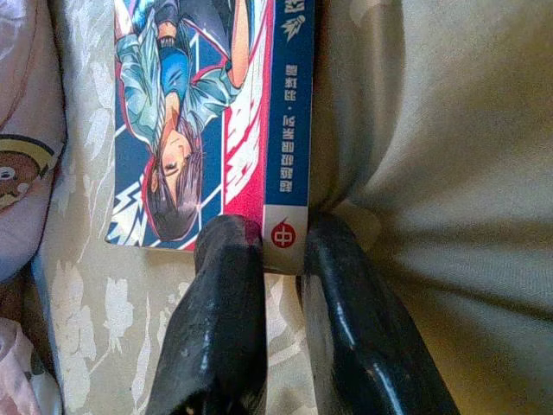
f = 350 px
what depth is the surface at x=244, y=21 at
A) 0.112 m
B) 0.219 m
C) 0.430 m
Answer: A)
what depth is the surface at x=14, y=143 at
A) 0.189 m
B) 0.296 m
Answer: B)
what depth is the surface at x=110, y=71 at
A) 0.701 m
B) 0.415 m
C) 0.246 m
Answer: C)
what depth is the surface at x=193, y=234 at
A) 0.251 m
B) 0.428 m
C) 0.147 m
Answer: C)
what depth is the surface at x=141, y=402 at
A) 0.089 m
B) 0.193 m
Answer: B)
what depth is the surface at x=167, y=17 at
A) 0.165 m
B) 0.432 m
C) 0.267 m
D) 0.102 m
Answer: A)
